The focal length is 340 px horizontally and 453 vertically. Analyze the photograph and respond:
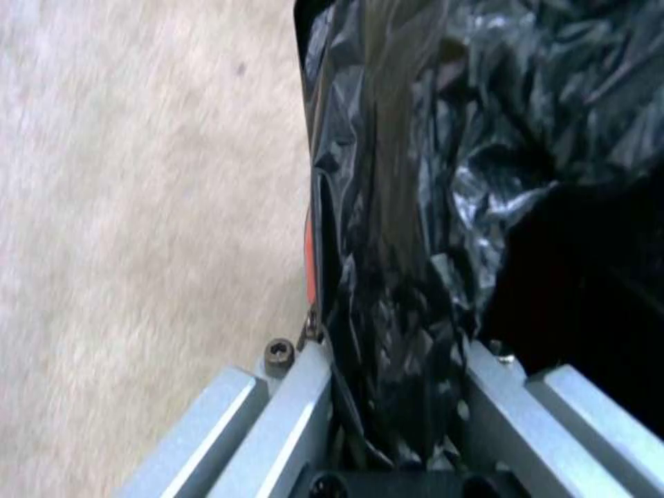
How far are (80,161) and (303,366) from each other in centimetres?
34.4

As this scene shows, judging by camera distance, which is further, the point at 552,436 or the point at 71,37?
the point at 71,37

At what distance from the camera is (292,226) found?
393mm

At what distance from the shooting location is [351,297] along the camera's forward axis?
0.310 ft

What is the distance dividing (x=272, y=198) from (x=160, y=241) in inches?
4.86

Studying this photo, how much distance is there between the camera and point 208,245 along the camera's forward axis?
362mm

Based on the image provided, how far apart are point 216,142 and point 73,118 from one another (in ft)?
0.438

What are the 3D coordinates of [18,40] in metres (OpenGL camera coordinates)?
(-0.297, 0.146, -0.313)

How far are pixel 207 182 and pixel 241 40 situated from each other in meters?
0.128

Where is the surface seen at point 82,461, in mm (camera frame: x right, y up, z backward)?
(-242, -155, -318)

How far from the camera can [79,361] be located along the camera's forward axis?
1.050 feet

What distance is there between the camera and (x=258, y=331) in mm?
375

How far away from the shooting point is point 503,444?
3.23 inches

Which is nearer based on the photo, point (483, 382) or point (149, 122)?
point (483, 382)

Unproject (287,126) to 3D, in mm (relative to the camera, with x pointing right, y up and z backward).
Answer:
(-54, 106, -394)

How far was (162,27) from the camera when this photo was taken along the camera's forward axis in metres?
0.353

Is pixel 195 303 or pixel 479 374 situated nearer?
pixel 479 374

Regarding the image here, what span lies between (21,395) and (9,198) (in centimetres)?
13.8

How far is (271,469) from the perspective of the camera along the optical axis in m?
0.072

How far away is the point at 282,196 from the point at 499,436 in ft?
1.092

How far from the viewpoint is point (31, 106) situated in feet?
1.032
